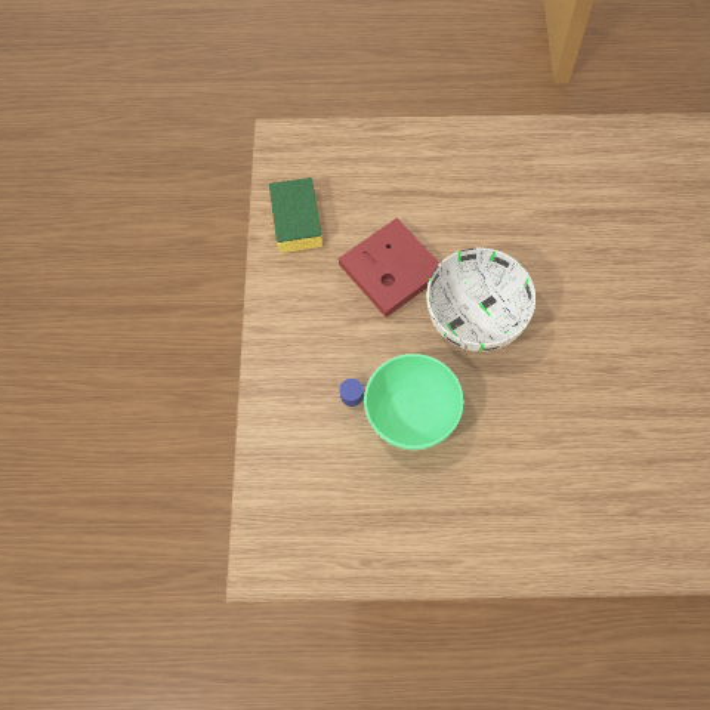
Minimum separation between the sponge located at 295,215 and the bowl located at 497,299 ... 16.3 cm
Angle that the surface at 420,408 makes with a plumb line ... 90°
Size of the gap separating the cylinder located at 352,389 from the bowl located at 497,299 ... 11.4 cm
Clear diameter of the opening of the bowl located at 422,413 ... 11.1 cm
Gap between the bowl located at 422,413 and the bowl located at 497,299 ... 3.0 cm
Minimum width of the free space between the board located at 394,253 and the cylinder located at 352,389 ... 10.0 cm
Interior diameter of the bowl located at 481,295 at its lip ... 12.8 cm
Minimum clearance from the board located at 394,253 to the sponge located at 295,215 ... 3.5 cm
